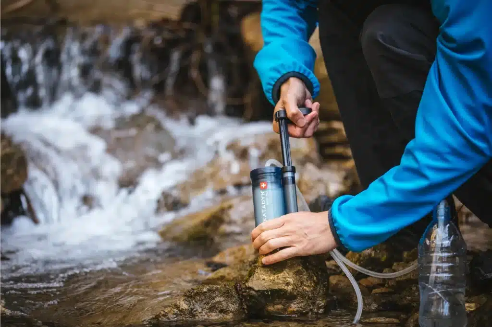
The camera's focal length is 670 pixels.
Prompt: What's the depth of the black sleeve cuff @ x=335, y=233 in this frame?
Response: 1.22 m.

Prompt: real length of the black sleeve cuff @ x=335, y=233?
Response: 0.08 m.

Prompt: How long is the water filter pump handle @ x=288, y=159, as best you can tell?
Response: 0.21 m.

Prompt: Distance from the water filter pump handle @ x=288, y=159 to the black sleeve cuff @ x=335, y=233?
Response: 0.21 m.

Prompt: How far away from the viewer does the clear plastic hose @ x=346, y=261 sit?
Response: 1.38 m.

